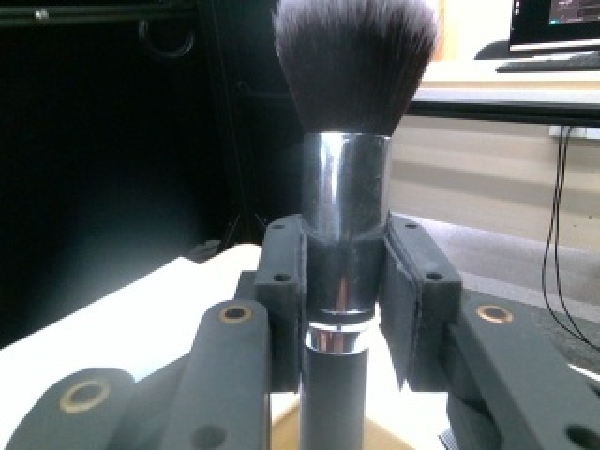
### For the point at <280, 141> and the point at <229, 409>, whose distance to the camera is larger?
point at <280, 141>

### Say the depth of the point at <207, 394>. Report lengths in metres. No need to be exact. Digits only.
0.05

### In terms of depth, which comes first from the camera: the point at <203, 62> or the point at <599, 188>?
point at <599, 188>

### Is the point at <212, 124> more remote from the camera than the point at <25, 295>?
yes

